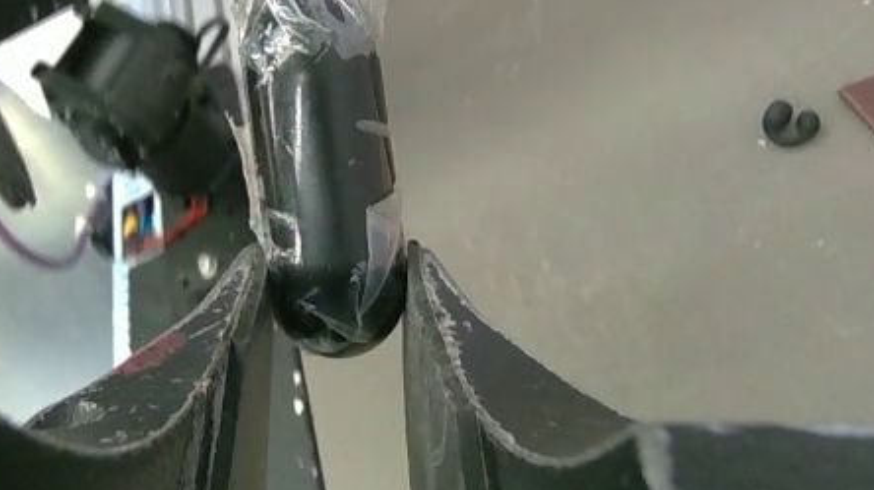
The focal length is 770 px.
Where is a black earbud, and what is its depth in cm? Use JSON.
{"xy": [786, 132], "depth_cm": 40.6}
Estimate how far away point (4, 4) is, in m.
0.192
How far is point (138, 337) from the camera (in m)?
0.510
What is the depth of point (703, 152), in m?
0.422
